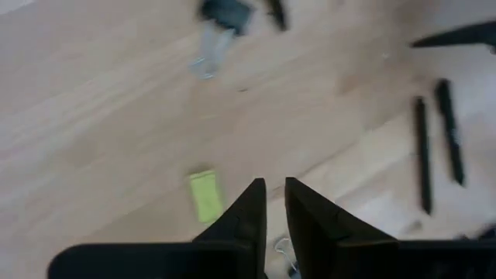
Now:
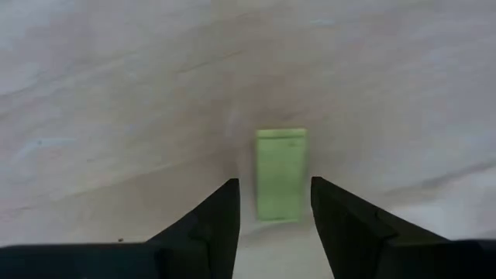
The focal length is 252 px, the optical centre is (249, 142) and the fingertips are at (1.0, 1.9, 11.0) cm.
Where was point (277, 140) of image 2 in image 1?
[199, 178]
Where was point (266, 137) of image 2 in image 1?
[195, 177]
